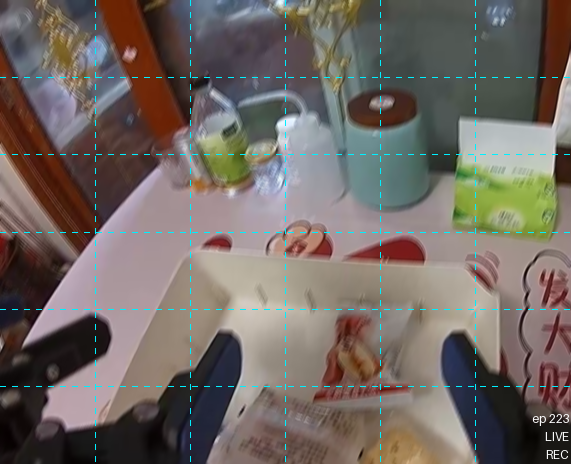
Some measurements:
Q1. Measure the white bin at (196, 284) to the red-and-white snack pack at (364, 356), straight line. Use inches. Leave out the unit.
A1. 7.9

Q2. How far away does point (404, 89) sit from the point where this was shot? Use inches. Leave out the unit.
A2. 18.6

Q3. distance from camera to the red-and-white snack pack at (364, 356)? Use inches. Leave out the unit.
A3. 11.4

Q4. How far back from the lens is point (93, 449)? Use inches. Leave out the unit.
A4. 2.7

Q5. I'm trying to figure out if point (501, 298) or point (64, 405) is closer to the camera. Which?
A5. point (501, 298)

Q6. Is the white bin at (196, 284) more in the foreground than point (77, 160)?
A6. yes

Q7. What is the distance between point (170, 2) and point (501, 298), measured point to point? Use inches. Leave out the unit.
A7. 24.8

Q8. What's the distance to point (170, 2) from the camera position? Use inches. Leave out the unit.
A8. 19.2

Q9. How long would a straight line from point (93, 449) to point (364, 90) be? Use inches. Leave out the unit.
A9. 20.6

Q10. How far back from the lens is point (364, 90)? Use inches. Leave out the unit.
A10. 19.5

